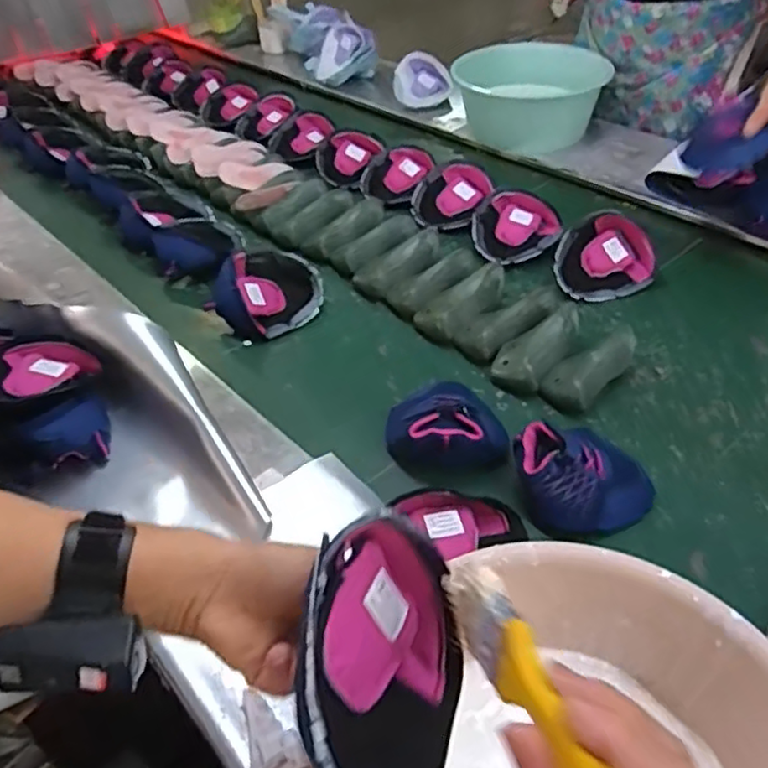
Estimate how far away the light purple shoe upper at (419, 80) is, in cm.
159.3
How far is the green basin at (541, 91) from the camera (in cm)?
143.9
